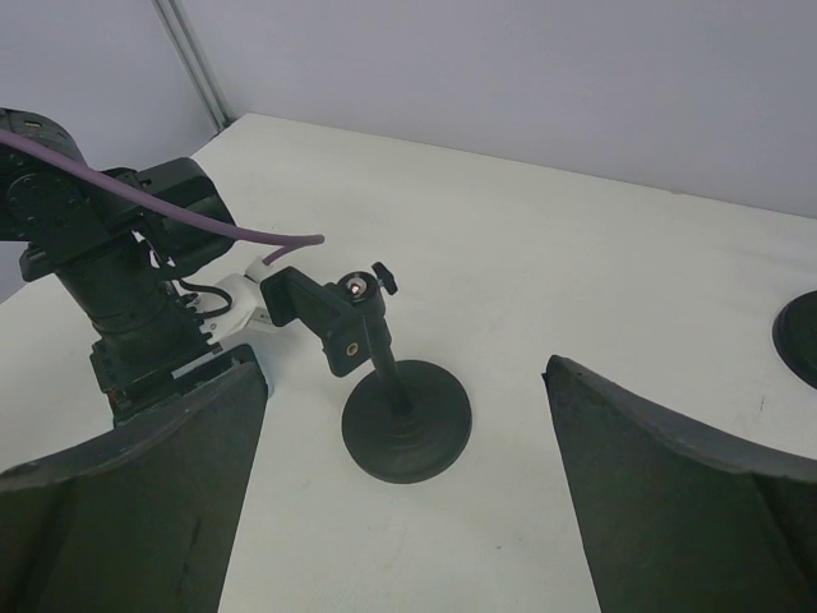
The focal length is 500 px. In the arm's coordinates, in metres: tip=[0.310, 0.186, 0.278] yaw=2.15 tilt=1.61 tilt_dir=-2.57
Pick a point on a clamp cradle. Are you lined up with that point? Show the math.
Clamp cradle: at (406, 415)
Where the gripper would land, going straight down: (470, 589)
Offset right in the picture ≈ -0.042 m
Offset up in the picture ≈ 0.126 m
Picture right, in the arm's axes = (cos(yaw), sin(yaw)) = (cos(2.15), sin(2.15)) = (-0.547, 0.837)
Picture up, in the arm's axes = (-sin(yaw), cos(yaw)) = (-0.837, -0.547)
Move = offset right * picture right + offset up * picture up = -0.042 * (-0.547, 0.837) + 0.126 * (-0.837, -0.547) = (-0.082, -0.104) m
New position = tip + move = (0.310, 0.186) + (-0.082, -0.104) = (0.228, 0.082) m
Distance to move = sqrt((-0.082)^2 + (-0.104)^2) = 0.132 m
Lined up (within 0.02 m)? 0.132 >= 0.02, so no
